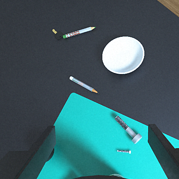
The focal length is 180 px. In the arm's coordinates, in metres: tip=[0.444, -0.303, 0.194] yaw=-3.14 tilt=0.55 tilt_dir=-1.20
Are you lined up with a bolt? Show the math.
Bolt: pixel (124, 151)
Going straight down, the gripper lands at: (126, 144)
Error right in the image ≈ -0.006 m
Error up in the image ≈ -0.013 m
Image right, in the arm's axes = (cos(yaw), sin(yaw)) = (cos(-3.14), sin(-3.14)) = (-1.000, -0.002)
Image up, in the arm's axes = (-sin(yaw), cos(yaw)) = (0.002, -1.000)
Move = error right · image right + error up · image up = -0.006 · (-1.000, -0.002) + (-0.013) · (0.002, -1.000) = (0.006, 0.013) m
New position = tip + move = (0.444, -0.303) + (0.006, 0.013) = (0.450, -0.290) m
Length of the move = √(0.006² + 0.013²) = 0.014 m
Lined up (within 0.02 m)? 0.014 < 0.02, so yes
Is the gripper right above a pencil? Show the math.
Pencil: pixel (83, 84)
Going straight down, the gripper lands at: (126, 144)
Error right in the image ≈ -0.100 m
Error up in the image ≈ 0.145 m
Image right, in the arm's axes = (cos(yaw), sin(yaw)) = (cos(-3.14), sin(-3.14)) = (-1.000, -0.002)
Image up, in the arm's axes = (-sin(yaw), cos(yaw)) = (0.002, -1.000)
Move = error right · image right + error up · image up = -0.100 · (-1.000, -0.002) + 0.145 · (0.002, -1.000) = (0.100, -0.145) m
New position = tip + move = (0.444, -0.303) + (0.100, -0.145) = (0.544, -0.448) m
Length of the move = √(0.100² + (-0.145)²) = 0.176 m
Lined up (within 0.02 m)? 0.176 ≥ 0.02, so no
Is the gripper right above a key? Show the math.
Key: pixel (58, 34)
Going straight down, the gripper lands at: (126, 144)
Error right in the image ≈ -0.183 m
Error up in the image ≈ 0.312 m
Image right, in the arm's axes = (cos(yaw), sin(yaw)) = (cos(-3.14), sin(-3.14)) = (-1.000, -0.002)
Image up, in the arm's axes = (-sin(yaw), cos(yaw)) = (0.002, -1.000)
Move = error right · image right + error up · image up = -0.183 · (-1.000, -0.002) + 0.312 · (0.002, -1.000) = (0.184, -0.312) m
New position = tip + move = (0.444, -0.303) + (0.184, -0.312) = (0.628, -0.615) m
Length of the move = √(0.184² + (-0.312)²) = 0.362 m
Lined up (within 0.02 m)? 0.362 ≥ 0.02, so no
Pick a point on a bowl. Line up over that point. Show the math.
Bowl: pixel (123, 55)
Going straight down, the gripper lands at: (126, 144)
Error right in the image ≈ 0.004 m
Error up in the image ≈ 0.216 m
Image right, in the arm's axes = (cos(yaw), sin(yaw)) = (cos(-3.14), sin(-3.14)) = (-1.000, -0.002)
Image up, in the arm's axes = (-sin(yaw), cos(yaw)) = (0.002, -1.000)
Move = error right · image right + error up · image up = 0.004 · (-1.000, -0.002) + 0.216 · (0.002, -1.000) = (-0.004, -0.216) m
New position = tip + move = (0.444, -0.303) + (-0.004, -0.216) = (0.440, -0.519) m
Length of the move = √((-0.004)² + (-0.216)²) = 0.216 m
Lined up before the move (within 0.02 m)? 0.216 ≥ 0.02, so no
